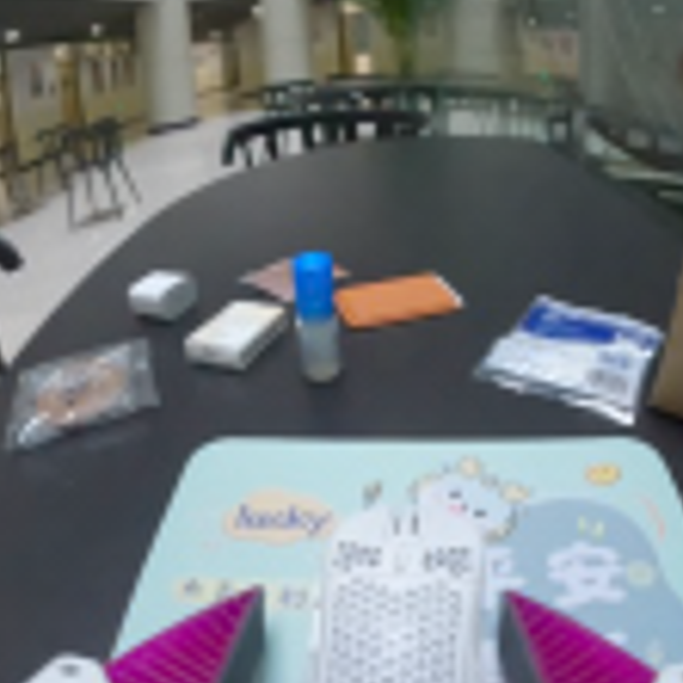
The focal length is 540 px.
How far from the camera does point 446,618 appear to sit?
0.17m

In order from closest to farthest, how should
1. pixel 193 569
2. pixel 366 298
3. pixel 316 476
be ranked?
pixel 193 569, pixel 316 476, pixel 366 298

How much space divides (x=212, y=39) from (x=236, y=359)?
8681 mm

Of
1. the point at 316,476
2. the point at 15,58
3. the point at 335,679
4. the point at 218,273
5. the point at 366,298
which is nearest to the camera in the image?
the point at 335,679

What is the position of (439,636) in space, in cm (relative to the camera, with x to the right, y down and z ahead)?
(3.3, 10.0, 16.2)

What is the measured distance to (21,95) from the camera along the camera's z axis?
5.39m

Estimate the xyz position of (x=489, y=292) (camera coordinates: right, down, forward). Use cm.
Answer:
(12.7, -4.5, 45.6)

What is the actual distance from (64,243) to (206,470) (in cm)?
406.8

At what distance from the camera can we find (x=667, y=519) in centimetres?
22.1

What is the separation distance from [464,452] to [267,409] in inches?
4.91

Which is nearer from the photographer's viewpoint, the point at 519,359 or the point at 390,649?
the point at 390,649

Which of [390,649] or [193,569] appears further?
[193,569]

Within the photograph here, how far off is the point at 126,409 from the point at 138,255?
34.5cm

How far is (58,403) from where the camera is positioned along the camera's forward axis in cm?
34.4

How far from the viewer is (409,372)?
0.35 m

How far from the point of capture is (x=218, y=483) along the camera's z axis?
0.28 metres

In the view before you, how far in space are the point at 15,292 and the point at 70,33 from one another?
5.49 metres

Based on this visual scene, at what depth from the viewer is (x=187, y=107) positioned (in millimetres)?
7026

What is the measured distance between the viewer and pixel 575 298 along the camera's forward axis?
1.429 feet

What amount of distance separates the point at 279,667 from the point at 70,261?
3.60 meters

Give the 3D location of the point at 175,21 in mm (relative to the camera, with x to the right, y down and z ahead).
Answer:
(-2412, -4603, 6378)

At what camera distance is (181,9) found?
6.36 meters

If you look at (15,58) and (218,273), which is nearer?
(218,273)
